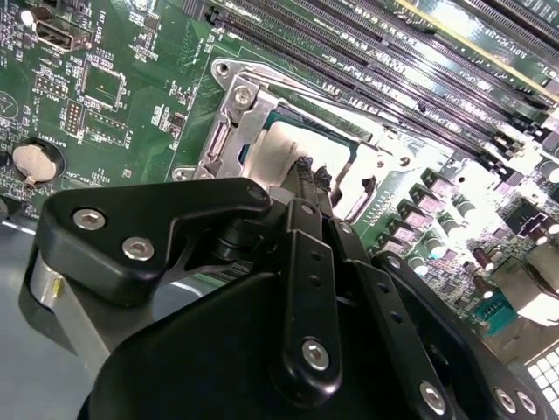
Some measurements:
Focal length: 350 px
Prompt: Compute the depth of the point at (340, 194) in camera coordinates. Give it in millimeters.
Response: That's 174 millimeters.

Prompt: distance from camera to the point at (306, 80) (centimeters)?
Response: The camera is 14.7 centimeters from the point at (306, 80).

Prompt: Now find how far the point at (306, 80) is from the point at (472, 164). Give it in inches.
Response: Roughly 3.6 inches.

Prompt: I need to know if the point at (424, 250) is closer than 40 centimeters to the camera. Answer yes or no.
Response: Yes

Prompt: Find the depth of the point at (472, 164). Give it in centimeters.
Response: About 16.8 centimeters.

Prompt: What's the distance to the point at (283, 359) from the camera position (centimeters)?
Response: Around 6.0 centimeters.

